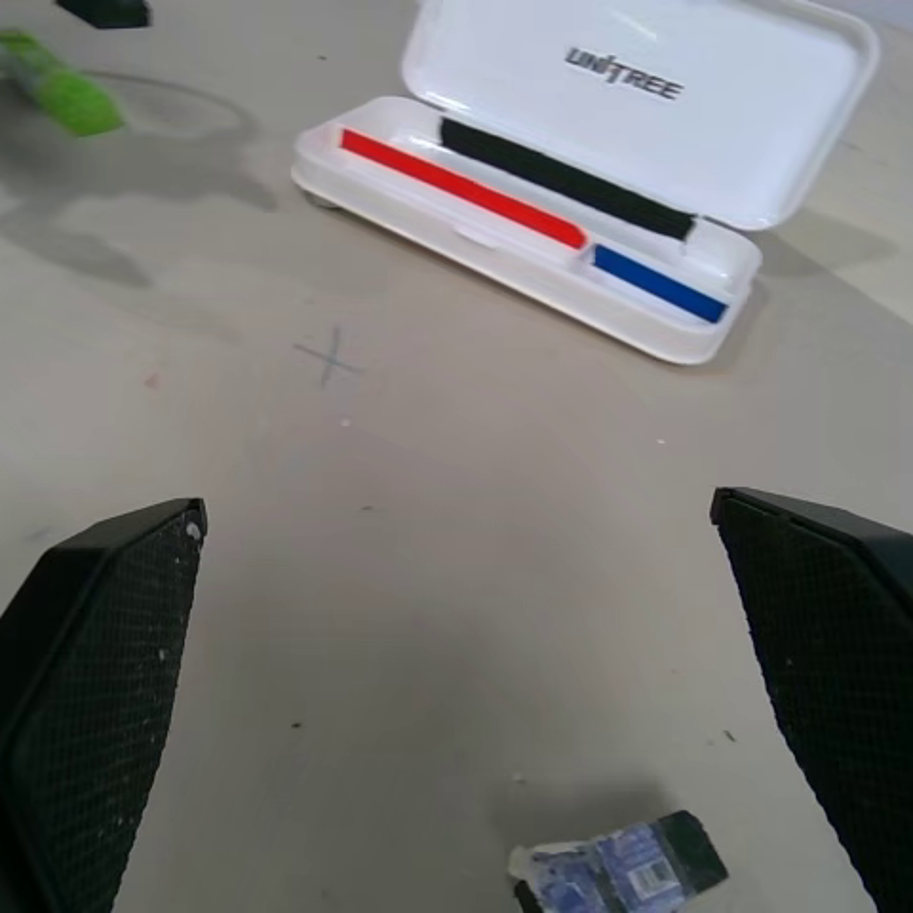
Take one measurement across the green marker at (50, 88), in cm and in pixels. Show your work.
True size ≈ 2.4 cm
Endpoints: (37, 106), (68, 65)
Size in the image = sqrt((68 - 37)^2 + (106 - 65)^2) = 51 px
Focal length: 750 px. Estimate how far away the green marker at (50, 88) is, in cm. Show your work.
Depth = focal length * true size / size in the image = 750 * 2.4 / 51 = 35.3 cm
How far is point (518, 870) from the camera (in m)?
0.156
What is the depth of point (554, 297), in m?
0.288
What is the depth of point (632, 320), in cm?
27.5
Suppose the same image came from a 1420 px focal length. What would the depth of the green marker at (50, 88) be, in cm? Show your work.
Depth = focal length * true size / size in the image = 1420 * 2.4 / 51 = 66.8 cm
